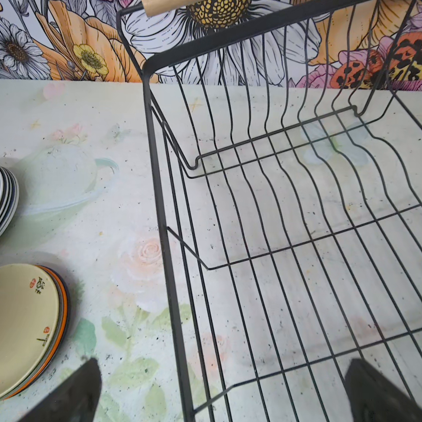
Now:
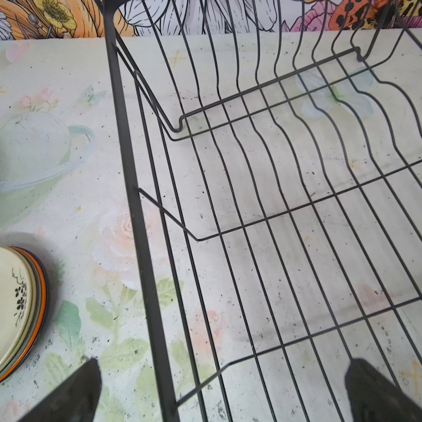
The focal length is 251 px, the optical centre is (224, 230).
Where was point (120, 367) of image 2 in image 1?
[131, 384]
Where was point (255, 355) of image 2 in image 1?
[257, 379]
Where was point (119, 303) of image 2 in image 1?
[132, 323]
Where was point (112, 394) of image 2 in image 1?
[121, 410]
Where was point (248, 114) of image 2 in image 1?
[257, 158]
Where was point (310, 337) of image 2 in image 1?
[308, 364]
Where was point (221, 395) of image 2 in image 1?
[225, 415]
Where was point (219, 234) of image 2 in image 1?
[228, 264]
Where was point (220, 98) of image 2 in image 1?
[233, 143]
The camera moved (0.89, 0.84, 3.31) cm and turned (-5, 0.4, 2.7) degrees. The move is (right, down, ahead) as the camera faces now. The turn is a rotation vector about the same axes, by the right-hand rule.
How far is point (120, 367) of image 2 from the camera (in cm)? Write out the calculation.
In image 1: (131, 384)
Lens distortion: small, but non-square pixels can throw off triangulation
Estimated depth ≈ 26.7 cm
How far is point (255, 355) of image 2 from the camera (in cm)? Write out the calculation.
In image 1: (257, 379)
Lens distortion: small, but non-square pixels can throw off triangulation
Estimated depth ≈ 24.7 cm
